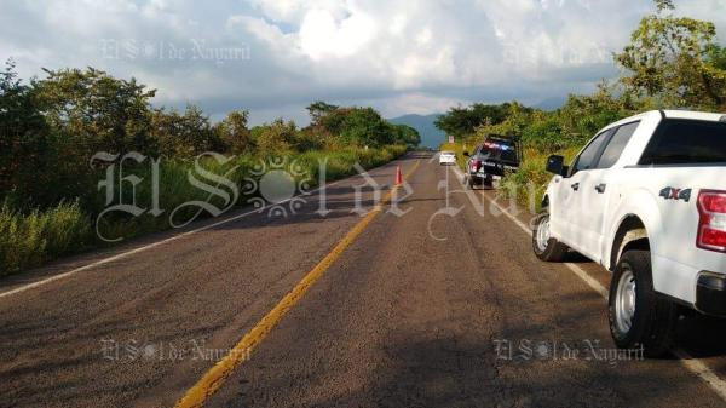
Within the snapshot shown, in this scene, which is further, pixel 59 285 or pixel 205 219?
pixel 205 219

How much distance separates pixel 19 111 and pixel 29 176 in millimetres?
1238

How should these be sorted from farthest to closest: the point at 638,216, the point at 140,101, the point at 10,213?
the point at 140,101 → the point at 10,213 → the point at 638,216

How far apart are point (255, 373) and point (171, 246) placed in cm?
635

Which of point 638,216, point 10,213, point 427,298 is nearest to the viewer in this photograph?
point 638,216

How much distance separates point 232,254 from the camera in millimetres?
9109

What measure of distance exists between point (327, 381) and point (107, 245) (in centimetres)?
780

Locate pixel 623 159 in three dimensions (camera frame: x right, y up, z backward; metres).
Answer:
(2.61, 0.45, -5.79)

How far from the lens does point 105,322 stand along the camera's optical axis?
570cm

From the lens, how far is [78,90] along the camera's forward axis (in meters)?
17.4

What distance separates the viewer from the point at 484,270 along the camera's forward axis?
7824 millimetres

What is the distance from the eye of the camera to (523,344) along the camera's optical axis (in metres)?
4.96

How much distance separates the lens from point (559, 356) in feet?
15.4

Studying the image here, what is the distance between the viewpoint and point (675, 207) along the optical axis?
4180mm

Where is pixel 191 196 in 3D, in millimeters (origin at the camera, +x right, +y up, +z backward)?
(-4538, 192, -15367)

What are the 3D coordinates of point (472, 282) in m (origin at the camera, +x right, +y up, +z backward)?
(1.35, -0.97, -7.14)

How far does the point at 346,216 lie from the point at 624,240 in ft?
29.5

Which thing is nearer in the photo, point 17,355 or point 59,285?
point 17,355

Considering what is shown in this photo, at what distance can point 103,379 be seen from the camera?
4.30 meters

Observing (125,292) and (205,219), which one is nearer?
(125,292)

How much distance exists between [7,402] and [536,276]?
19.2ft

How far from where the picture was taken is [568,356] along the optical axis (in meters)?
4.69

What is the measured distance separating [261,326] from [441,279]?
8.98 feet
